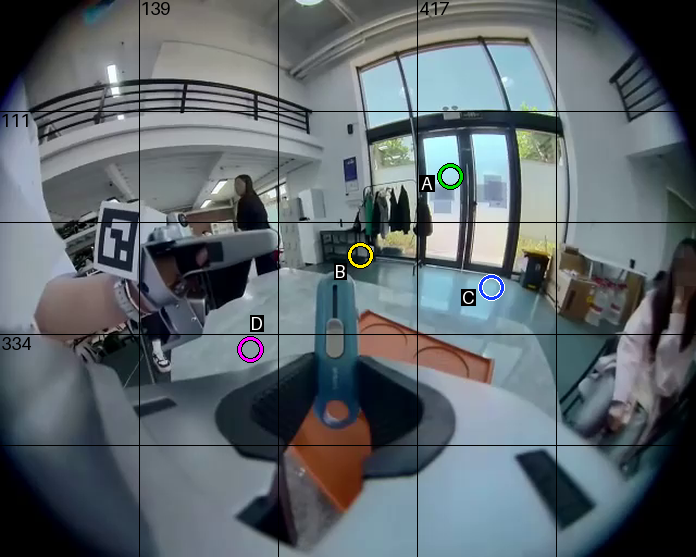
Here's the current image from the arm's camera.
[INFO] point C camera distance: 6 ft
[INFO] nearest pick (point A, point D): Point D
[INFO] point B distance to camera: 11 ft
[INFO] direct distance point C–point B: 8 ft
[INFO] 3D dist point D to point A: 11 ft
